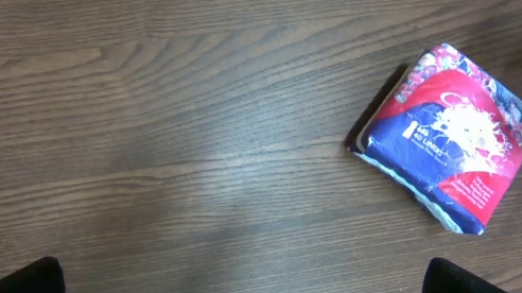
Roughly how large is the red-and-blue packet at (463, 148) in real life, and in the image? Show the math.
Real span ≈ 12.8 cm
Endpoints: (392, 89), (509, 185)
Span in pixels = √((509 - 392)² + (185 - 89)²) = 151 px
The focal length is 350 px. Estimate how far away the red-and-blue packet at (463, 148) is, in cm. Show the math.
Distance = focal length · real span / span in pixels = 350 · 12.8 / 151 = 29.7 cm
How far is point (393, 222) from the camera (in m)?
0.348
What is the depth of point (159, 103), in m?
0.337
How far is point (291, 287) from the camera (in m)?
0.335
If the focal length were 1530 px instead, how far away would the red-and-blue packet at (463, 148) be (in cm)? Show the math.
Distance = focal length · real span / span in pixels = 1530 · 12.8 / 151 = 129.7 cm
